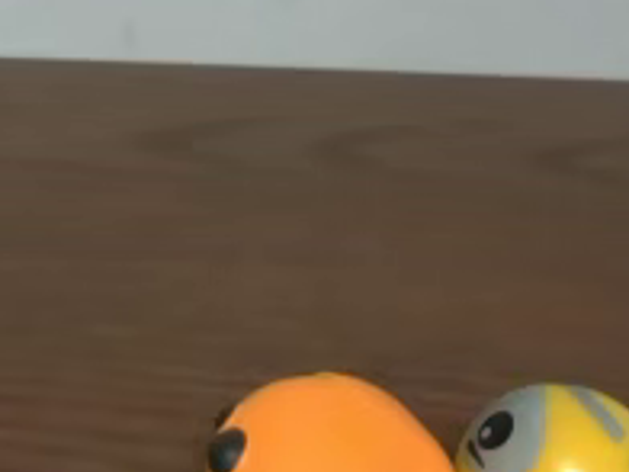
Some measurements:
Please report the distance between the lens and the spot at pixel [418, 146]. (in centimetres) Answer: 53.9cm.
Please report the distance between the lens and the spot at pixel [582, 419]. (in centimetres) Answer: 29.9cm.
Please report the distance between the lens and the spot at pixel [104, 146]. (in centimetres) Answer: 51.2cm.
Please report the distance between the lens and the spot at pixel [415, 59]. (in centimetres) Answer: 61.9cm.
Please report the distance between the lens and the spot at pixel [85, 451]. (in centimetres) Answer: 33.6cm.
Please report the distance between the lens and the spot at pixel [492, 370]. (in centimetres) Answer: 39.2cm.
